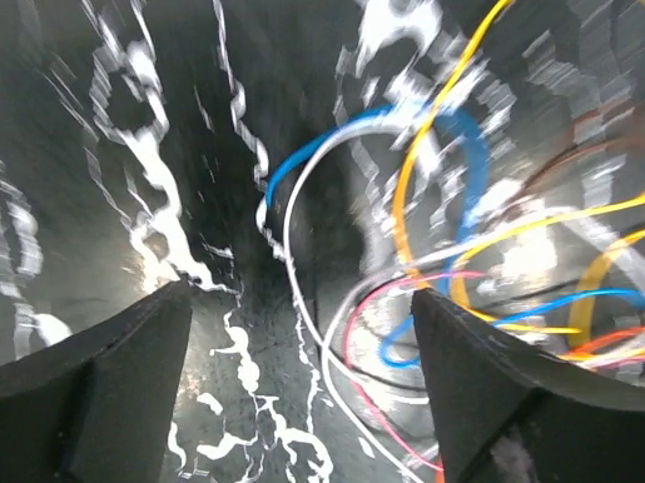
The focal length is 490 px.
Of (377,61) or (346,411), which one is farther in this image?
(346,411)

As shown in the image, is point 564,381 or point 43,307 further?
point 43,307

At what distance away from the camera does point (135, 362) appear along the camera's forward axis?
0.327 ft

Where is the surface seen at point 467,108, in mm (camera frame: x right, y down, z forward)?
(56, -51, 188)

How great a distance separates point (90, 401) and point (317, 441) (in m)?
0.14

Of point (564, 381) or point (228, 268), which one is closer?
point (564, 381)

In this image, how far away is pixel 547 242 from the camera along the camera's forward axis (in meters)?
0.20

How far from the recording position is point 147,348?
10.6 centimetres

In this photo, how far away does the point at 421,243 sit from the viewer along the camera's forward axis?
19.6cm

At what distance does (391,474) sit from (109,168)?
0.567ft

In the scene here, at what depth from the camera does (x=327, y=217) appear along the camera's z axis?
0.622 ft

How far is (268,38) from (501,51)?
89 millimetres

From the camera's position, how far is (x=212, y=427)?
200mm

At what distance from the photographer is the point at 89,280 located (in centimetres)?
18.3

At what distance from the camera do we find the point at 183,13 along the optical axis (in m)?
0.17

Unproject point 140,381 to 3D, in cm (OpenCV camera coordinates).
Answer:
(-3.9, 3.0, 10.4)

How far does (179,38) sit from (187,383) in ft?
0.43
